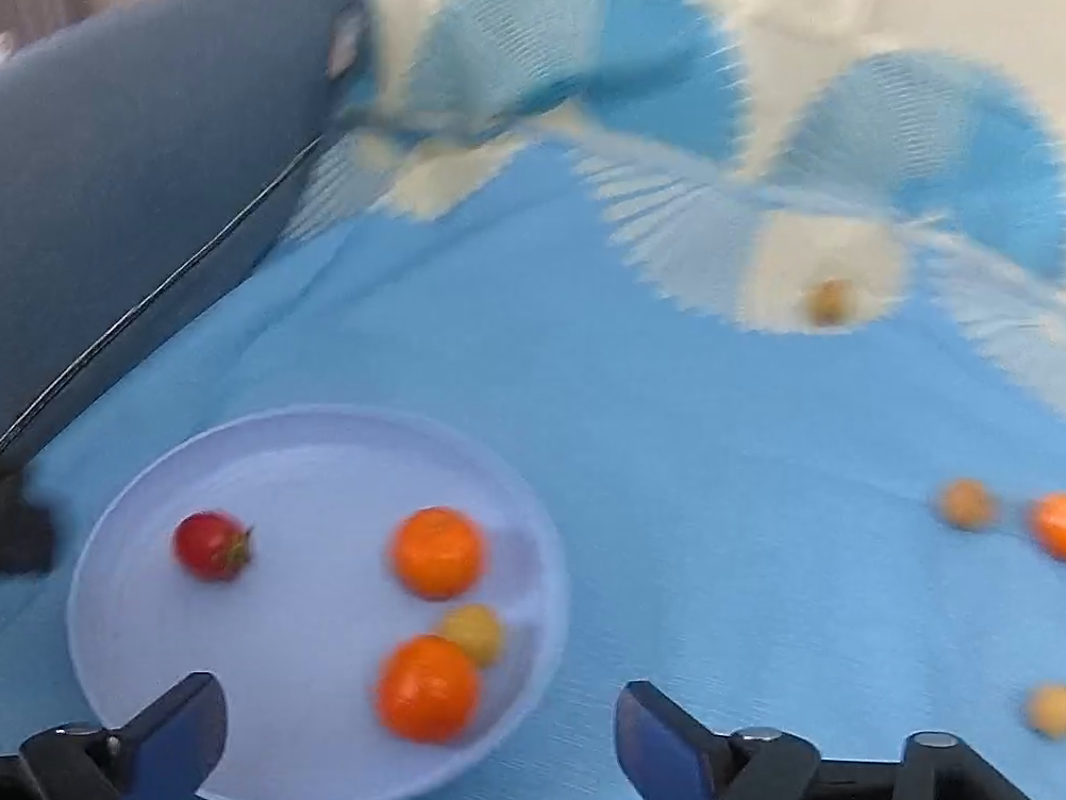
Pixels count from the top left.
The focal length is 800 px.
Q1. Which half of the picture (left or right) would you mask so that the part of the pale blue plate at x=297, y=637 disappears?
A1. left

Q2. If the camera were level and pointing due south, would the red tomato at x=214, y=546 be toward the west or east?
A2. east

